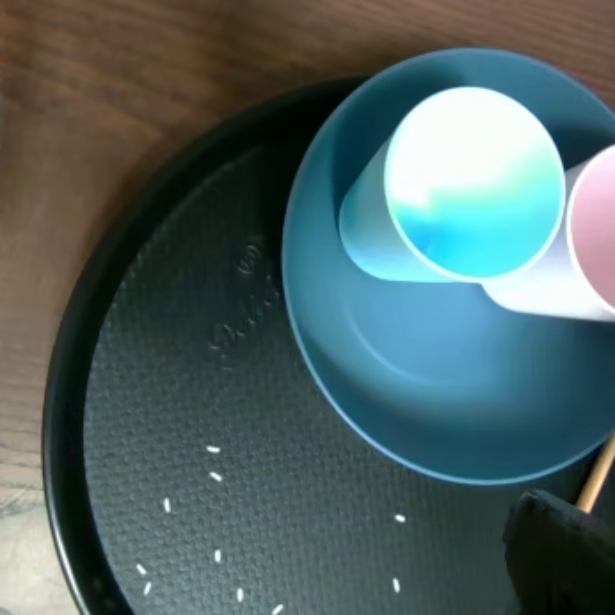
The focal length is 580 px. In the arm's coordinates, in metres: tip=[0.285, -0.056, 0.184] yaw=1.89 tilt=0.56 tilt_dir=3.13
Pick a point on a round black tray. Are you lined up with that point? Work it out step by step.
Round black tray: at (180, 379)
Where the gripper would land: (156, 415)
Gap right in the picture ≈ 0.011 m
Gap up in the picture ≈ 0.017 m
Picture right, in the arm's axes = (cos(yaw), sin(yaw)) = (cos(1.89), sin(1.89)) = (-0.314, 0.949)
Picture up, in the arm's axes = (-sin(yaw), cos(yaw)) = (-0.949, -0.314)
Move = gap right · picture right + gap up · picture up = 0.011 · (-0.314, 0.949) + 0.017 · (-0.949, -0.314) = (-0.020, 0.005) m
Goal = tip + move = (0.285, -0.056) + (-0.020, 0.005) = (0.265, -0.051) m
Distance to move = √((-0.020)² + 0.005²) = 0.021 m
Lined up (within 0.02 m)? 0.021 ≥ 0.02, so no
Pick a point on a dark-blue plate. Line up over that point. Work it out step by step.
Dark-blue plate: at (484, 391)
Where the gripper would land: (156, 415)
Gap right in the picture ≈ 0.169 m
Gap up in the picture ≈ 0.011 m
Picture right, in the arm's axes = (cos(yaw), sin(yaw)) = (cos(1.89), sin(1.89)) = (-0.314, 0.949)
Picture up, in the arm's axes = (-sin(yaw), cos(yaw)) = (-0.949, -0.314)
Move = gap right · picture right + gap up · picture up = 0.169 · (-0.314, 0.949) + 0.011 · (-0.949, -0.314) = (-0.064, 0.157) m
Goal = tip + move = (0.285, -0.056) + (-0.064, 0.157) = (0.221, 0.101) m
Distance to move = √((-0.064)² + 0.157²) = 0.170 m
Lined up to begin with (within 0.02 m)? 0.170 ≥ 0.02, so no
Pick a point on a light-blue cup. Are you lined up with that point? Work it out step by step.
Light-blue cup: at (452, 210)
Where the gripper would land: (156, 415)
Gap right in the picture ≈ 0.129 m
Gap up in the picture ≈ 0.096 m
Picture right, in the arm's axes = (cos(yaw), sin(yaw)) = (cos(1.89), sin(1.89)) = (-0.314, 0.949)
Picture up, in the arm's axes = (-sin(yaw), cos(yaw)) = (-0.949, -0.314)
Move = gap right · picture right + gap up · picture up = 0.129 · (-0.314, 0.949) + 0.096 · (-0.949, -0.314) = (-0.132, 0.092) m
Goal = tip + move = (0.285, -0.056) + (-0.132, 0.092) = (0.153, 0.036) m
Distance to move = √((-0.132)² + 0.092²) = 0.161 m
Lined up (within 0.02 m)? 0.161 ≥ 0.02, so no
